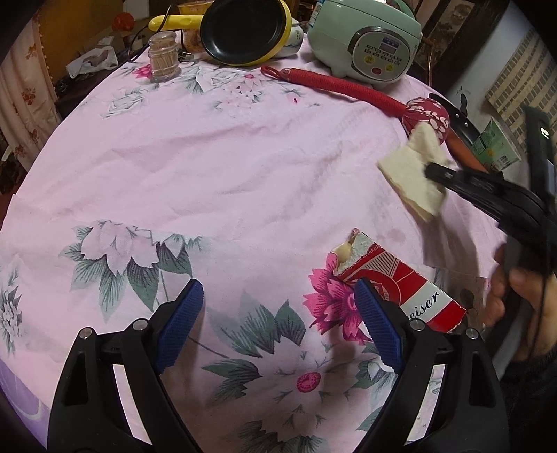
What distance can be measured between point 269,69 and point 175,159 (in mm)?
219

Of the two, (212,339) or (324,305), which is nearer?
(212,339)

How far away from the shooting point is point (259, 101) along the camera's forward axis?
0.23m

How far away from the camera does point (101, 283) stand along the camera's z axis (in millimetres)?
108

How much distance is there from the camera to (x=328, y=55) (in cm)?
28.6

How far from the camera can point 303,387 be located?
0.362ft

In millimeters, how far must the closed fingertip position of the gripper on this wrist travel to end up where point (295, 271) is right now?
19

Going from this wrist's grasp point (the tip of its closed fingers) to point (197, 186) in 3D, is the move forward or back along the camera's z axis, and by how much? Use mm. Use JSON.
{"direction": "forward", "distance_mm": 31}

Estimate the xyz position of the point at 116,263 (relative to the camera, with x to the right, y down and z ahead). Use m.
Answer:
(-0.113, 0.028, 0.116)

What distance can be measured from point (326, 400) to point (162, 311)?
12.1 cm

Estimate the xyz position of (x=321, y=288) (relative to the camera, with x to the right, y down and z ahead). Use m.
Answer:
(0.030, 0.045, 0.142)

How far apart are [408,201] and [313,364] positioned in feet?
0.57

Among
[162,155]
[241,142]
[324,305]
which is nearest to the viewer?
[324,305]

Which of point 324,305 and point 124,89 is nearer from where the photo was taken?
point 324,305

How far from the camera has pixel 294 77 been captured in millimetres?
262

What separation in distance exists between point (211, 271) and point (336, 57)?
0.38 meters

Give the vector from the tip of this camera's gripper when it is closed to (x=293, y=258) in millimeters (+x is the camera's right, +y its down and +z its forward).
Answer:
(10, -10, 19)

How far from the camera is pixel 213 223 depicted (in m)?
0.15

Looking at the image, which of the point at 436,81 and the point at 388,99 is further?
the point at 436,81

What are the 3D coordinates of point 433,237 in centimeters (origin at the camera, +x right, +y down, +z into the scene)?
(16.1, 1.5, 18.1)

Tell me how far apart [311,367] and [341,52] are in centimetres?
41.2

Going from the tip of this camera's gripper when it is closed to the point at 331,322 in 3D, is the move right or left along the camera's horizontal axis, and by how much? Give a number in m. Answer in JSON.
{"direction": "right", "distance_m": 0.036}

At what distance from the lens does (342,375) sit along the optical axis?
11.7cm

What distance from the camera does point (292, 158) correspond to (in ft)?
0.63

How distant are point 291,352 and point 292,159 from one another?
0.516 feet

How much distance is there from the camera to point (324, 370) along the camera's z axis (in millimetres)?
117

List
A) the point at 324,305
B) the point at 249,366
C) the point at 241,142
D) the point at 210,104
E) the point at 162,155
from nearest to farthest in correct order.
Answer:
the point at 249,366 → the point at 324,305 → the point at 162,155 → the point at 241,142 → the point at 210,104
